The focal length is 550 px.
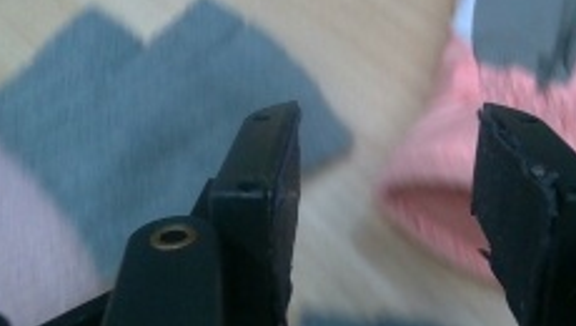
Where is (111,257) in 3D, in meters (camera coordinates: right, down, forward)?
(-0.054, 0.028, 0.174)

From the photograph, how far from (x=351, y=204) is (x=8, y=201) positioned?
0.113 meters

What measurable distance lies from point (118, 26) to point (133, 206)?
8.1cm

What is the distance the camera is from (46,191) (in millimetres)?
179

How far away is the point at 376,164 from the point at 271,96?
0.049 metres

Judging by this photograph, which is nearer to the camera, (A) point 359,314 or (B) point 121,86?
(A) point 359,314

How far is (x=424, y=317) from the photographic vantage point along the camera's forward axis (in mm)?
185

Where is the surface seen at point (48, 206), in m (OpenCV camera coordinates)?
(-0.073, 0.013, 0.176)

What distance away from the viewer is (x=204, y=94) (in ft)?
0.679

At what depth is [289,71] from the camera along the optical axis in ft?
0.715

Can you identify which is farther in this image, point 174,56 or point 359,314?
point 174,56

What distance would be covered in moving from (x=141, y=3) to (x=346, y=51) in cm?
9.3

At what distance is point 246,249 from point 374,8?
0.202 metres

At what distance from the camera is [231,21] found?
0.753 ft

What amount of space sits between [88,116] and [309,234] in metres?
0.088

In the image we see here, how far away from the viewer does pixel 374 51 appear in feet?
0.782

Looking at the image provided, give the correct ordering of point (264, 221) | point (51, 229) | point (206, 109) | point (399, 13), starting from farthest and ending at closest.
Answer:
point (399, 13) > point (206, 109) > point (51, 229) > point (264, 221)

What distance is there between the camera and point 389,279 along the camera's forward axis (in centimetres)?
19.0

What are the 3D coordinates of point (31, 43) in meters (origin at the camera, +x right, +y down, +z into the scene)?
(-0.104, -0.049, 0.227)

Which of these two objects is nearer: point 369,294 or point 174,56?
point 369,294

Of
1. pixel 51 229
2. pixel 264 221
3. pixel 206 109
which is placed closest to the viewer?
pixel 264 221

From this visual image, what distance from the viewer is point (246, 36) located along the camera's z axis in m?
0.226

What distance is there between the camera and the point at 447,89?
0.641 feet
